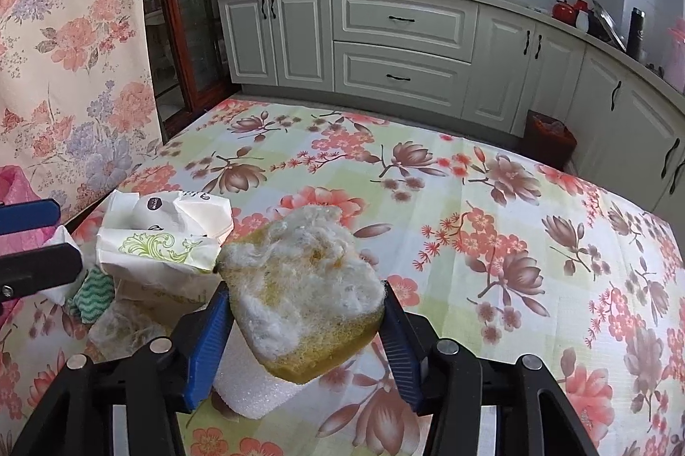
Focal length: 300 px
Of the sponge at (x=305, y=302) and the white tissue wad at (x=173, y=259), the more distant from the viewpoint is the white tissue wad.
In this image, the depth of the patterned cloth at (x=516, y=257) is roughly 213 mm.
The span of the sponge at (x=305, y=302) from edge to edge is 52 mm.
